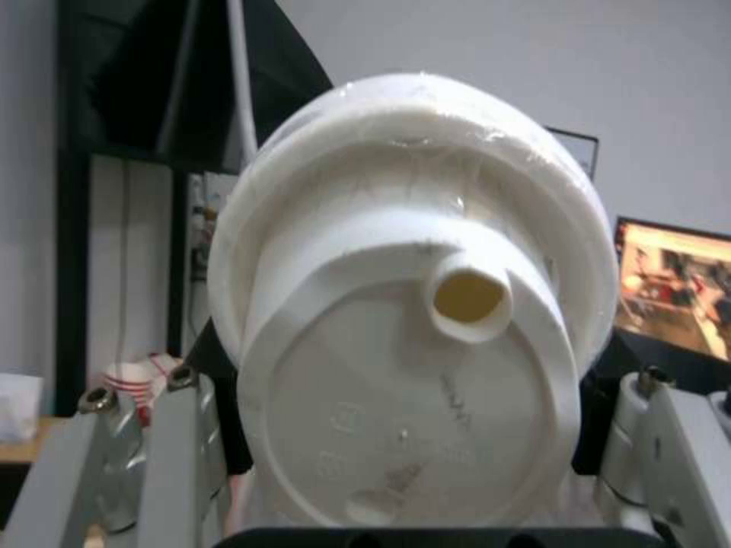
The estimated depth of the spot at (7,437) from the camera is 529 mm.
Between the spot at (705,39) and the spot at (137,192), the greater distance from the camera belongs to the spot at (705,39).
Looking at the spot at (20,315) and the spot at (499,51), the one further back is the spot at (499,51).
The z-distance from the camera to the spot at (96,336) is 843 mm.
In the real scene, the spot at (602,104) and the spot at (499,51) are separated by 799 mm, point to point.
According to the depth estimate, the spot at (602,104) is 2634 mm from the camera.
